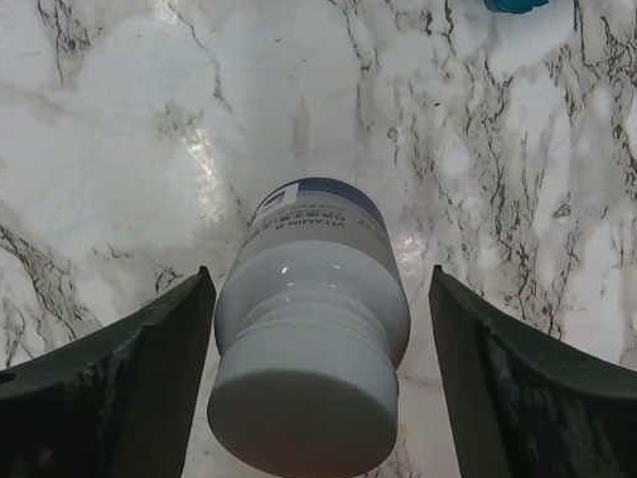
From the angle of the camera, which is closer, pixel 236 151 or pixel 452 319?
pixel 452 319

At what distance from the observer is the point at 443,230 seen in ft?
0.598

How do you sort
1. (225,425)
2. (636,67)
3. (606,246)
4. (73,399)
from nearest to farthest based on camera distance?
(73,399) → (225,425) → (636,67) → (606,246)

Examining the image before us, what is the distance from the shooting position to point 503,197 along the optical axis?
0.580 feet

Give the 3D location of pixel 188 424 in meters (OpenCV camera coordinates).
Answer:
(-0.033, 0.047, 0.127)

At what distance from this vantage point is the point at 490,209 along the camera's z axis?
179mm

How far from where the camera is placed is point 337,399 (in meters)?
0.092

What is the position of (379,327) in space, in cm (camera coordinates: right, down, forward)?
(1.4, 2.0, 11.1)

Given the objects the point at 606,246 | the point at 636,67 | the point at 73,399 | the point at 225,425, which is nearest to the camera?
the point at 73,399

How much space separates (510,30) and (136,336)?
0.465ft

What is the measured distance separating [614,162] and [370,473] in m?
0.169

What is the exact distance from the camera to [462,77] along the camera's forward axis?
0.161 m

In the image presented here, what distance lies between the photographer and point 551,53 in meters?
0.157

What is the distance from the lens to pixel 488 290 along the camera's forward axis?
0.628 ft

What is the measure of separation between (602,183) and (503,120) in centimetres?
4.5

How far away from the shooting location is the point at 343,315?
0.104 metres

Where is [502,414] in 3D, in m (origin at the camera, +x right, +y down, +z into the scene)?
(0.031, 0.030, 0.083)

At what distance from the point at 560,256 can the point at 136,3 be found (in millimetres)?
173

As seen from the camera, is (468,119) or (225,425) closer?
(225,425)

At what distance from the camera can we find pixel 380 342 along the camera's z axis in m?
0.107

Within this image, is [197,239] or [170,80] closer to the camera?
[170,80]

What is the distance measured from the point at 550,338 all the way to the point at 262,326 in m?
0.056
